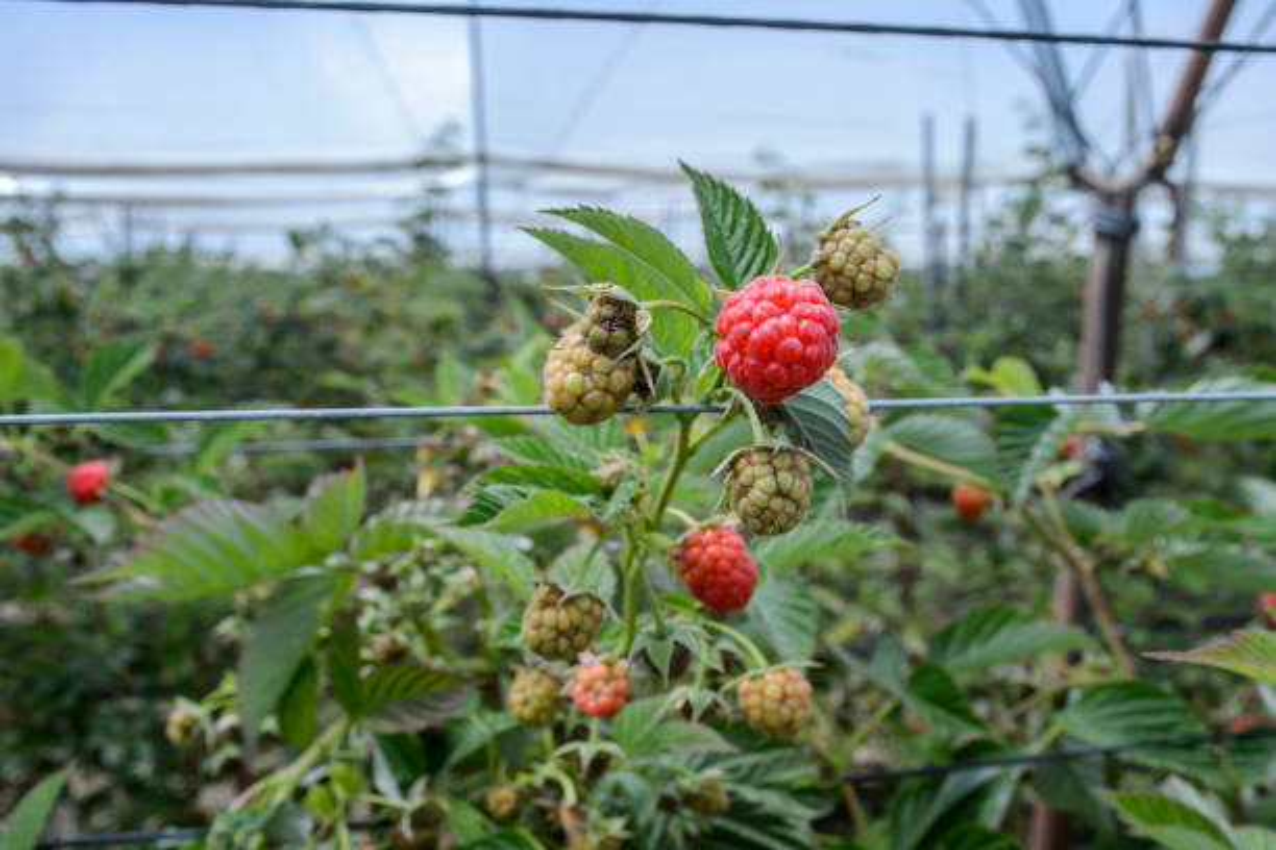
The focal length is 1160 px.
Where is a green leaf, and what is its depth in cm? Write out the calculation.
Pixel: (207, 555)
Edges: (92, 580), (297, 534)
Span in the image = sqrt((297 - 92)^2 + (580 - 534)^2) = 210 px
Actual span ≈ 5.7 cm
Distance from the camera = focal length * actual span / span in the image = 1160 * 5.7 / 210 = 31.5 cm
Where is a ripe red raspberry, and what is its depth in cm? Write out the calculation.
Pixel: (776, 338)
Edges: (732, 380), (822, 292)
Span in the image = sqrt((822 - 732)^2 + (380 - 292)^2) = 126 px
Actual span ≈ 2.2 cm
Distance from the camera = focal length * actual span / span in the image = 1160 * 2.2 / 126 = 20.3 cm
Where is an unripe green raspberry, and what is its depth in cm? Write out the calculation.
Pixel: (584, 380)
Edges: (549, 353), (620, 407)
Span in the image = sqrt((620 - 549)^2 + (407 - 353)^2) = 89 px
Actual span ≈ 1.6 cm
Distance from the camera = focal length * actual span / span in the image = 1160 * 1.6 / 89 = 20.9 cm
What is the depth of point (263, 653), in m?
0.318
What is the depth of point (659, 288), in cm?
22.7
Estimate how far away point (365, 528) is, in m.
0.331
